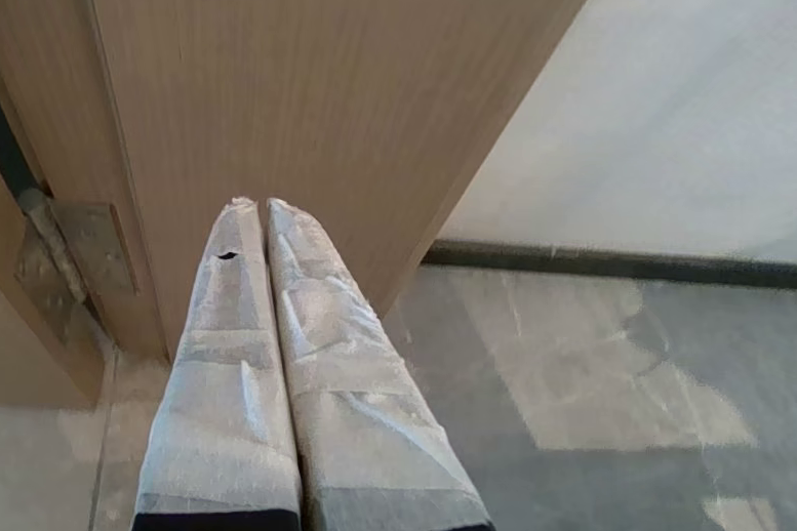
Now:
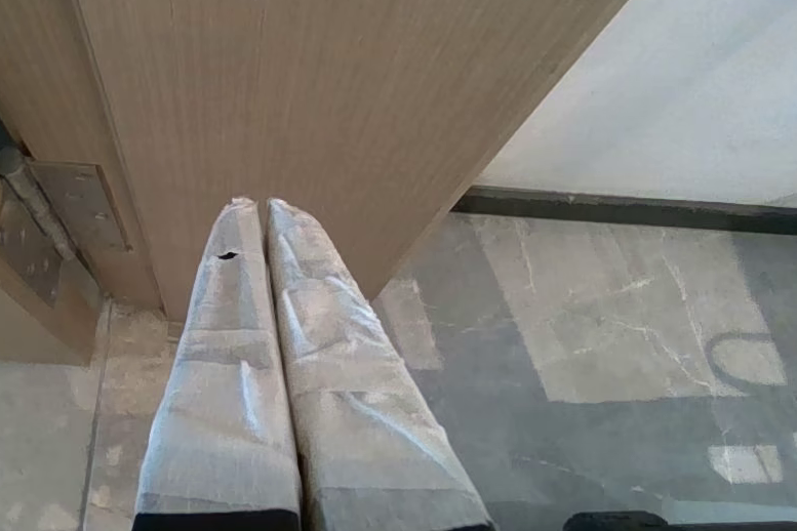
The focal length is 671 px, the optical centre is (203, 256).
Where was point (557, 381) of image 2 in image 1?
[547, 429]
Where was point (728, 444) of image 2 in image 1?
[720, 491]
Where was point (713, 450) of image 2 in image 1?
[706, 497]
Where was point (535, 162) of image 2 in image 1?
[515, 216]
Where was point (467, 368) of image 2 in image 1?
[461, 415]
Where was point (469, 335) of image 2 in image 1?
[461, 384]
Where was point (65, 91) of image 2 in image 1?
[87, 133]
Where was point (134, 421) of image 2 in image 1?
[138, 466]
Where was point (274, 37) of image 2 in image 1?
[266, 79]
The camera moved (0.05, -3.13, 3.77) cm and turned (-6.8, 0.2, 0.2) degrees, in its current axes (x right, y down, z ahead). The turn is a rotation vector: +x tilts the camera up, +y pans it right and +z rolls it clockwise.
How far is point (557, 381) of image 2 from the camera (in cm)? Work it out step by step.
Match in image 1: (547, 429)
Lens distortion: small
With the camera's turn undone = (547, 429) rotated by (6.8, -0.2, -0.2) degrees = (537, 345)
Disparity in y = 345 - 381 = -36 px
Pixels from centre = 345 - 256 = 89 px
Depth = (focal length · move down - pixels from centre · move ahead) / disparity = (671 · (-3.13) - 89 · 3.77) / (-36) = (-2100.23 - 335.53) / (-36) = -2435.76 / (-36) = 67.7 cm
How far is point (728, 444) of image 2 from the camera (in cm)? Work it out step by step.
Match in image 1: (720, 491)
Lens distortion: small
With the camera's turn undone = (720, 491) rotated by (6.8, -0.2, -0.2) degrees = (700, 403)
Disparity in y = 403 - 444 = -41 px
Pixels from centre = 403 - 256 = 147 px
Depth = (focal length · move down - pixels from centre · move ahead) / disparity = (671 · (-3.13) - 147 · 3.77) / (-41) = (-2100.23 - 554.19) / (-41) = -2654.42 / (-41) = 64.7 cm
